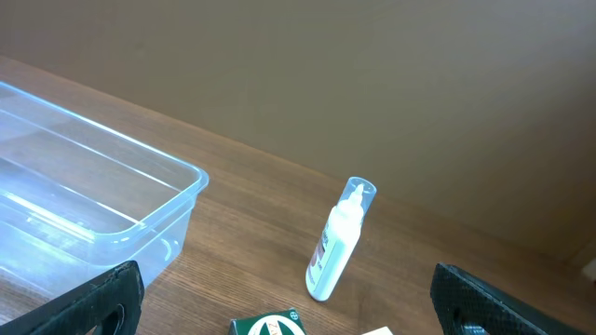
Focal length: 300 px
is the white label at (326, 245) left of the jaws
no

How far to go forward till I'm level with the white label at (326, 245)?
Roughly 18.0 cm ahead of the tips.

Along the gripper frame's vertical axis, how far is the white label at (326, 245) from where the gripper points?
It's 13.4 cm down.

